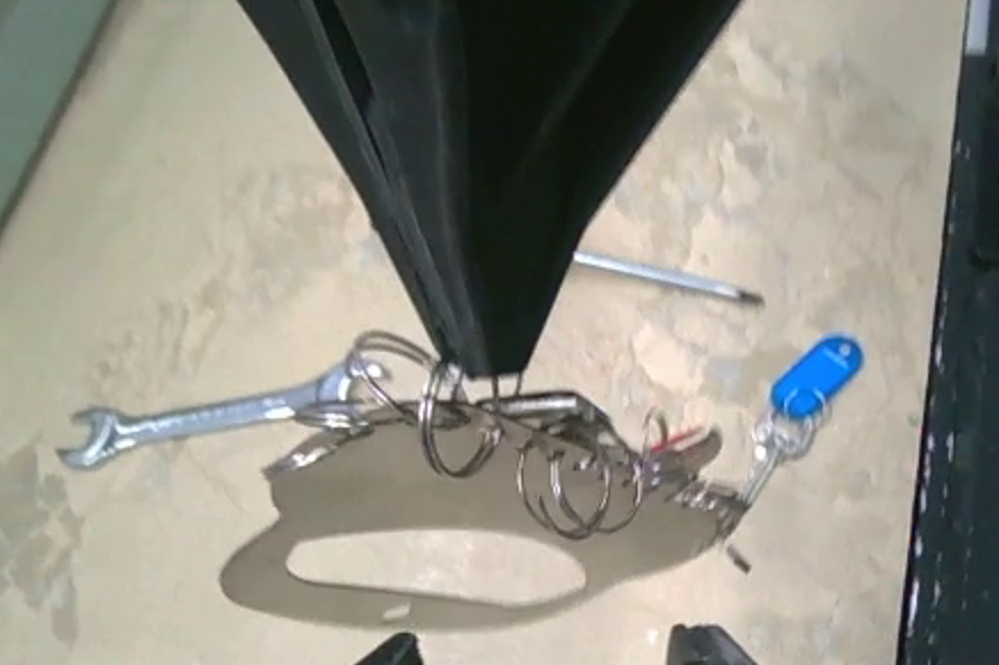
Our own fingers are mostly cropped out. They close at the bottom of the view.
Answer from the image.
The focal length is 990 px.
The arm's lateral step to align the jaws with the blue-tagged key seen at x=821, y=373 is 10.2 centimetres right.
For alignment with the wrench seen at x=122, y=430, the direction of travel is left.
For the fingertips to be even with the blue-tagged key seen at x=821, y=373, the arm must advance 24.3 centimetres.
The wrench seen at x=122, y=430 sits 49.1 centimetres from the camera.
